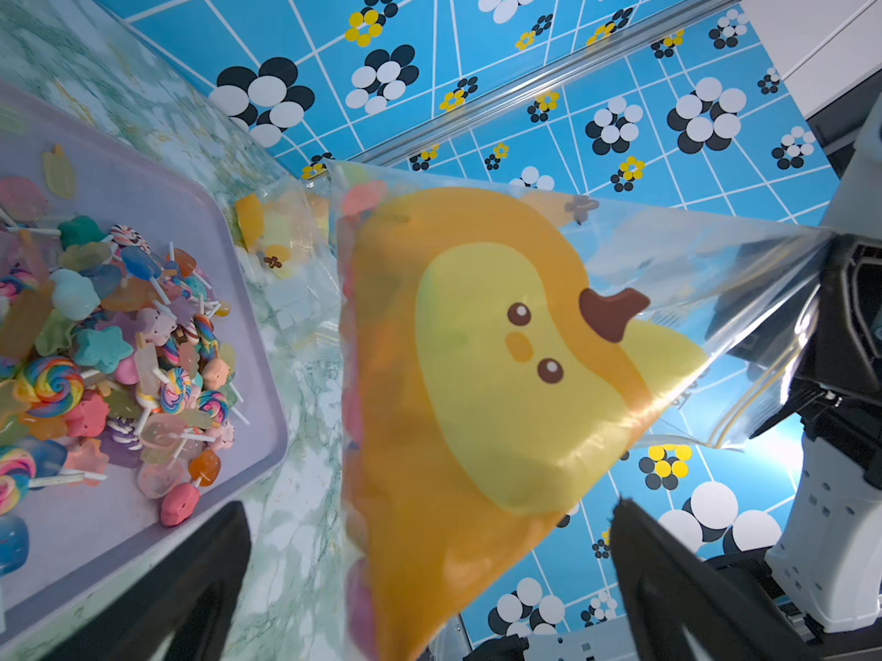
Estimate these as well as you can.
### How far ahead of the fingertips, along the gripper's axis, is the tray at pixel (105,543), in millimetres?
Around 62 millimetres.

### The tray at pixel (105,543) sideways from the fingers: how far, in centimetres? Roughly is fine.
17 centimetres left.

